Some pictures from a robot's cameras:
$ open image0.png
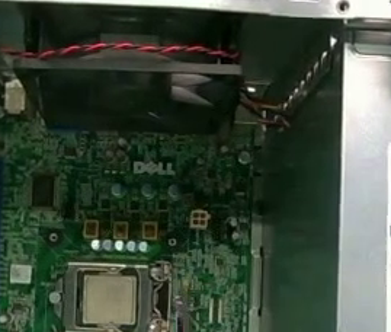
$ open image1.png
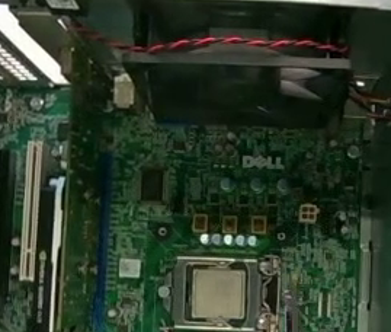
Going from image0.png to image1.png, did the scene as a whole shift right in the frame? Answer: yes
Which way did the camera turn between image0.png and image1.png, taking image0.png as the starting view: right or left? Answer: left
